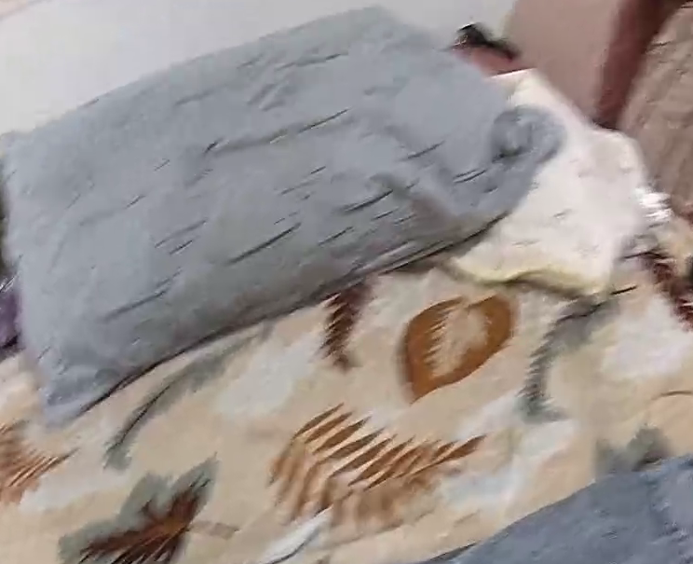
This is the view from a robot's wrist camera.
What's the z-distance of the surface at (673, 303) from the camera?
52.2 centimeters

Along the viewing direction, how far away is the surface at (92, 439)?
51.5 centimeters

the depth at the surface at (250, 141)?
63.5 centimeters

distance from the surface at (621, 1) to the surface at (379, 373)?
76.1 centimeters

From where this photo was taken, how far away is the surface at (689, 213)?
64.6 centimeters

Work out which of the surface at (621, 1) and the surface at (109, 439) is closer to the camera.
The surface at (109, 439)

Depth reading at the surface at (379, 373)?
51.3 centimeters

